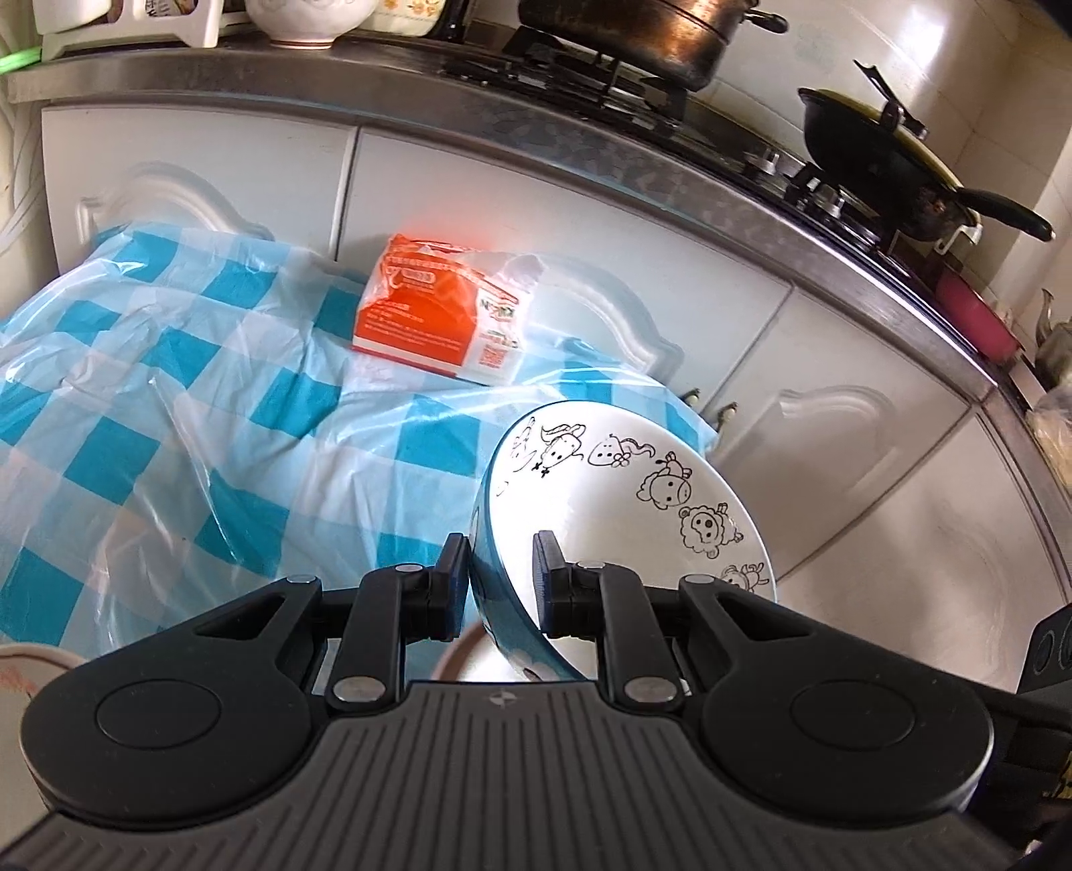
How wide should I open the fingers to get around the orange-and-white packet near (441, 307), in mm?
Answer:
113 millimetres
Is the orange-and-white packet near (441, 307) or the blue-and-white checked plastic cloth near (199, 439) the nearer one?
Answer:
the blue-and-white checked plastic cloth
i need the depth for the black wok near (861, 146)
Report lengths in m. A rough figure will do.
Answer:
0.40 metres
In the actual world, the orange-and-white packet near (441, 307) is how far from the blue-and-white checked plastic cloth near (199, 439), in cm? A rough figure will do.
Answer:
18 centimetres
